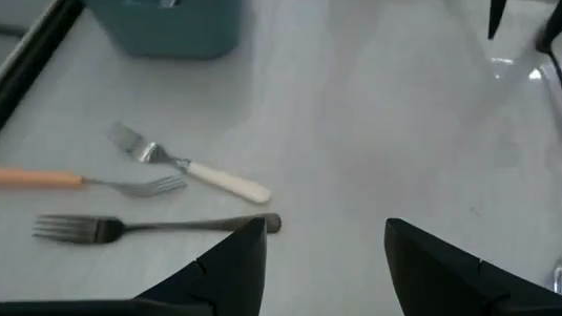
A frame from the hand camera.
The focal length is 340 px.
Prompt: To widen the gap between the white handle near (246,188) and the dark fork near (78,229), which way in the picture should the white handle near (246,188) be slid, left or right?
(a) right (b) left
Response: (a)

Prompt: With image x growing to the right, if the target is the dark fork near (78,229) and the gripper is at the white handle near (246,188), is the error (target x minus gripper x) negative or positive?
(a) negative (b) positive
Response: (a)

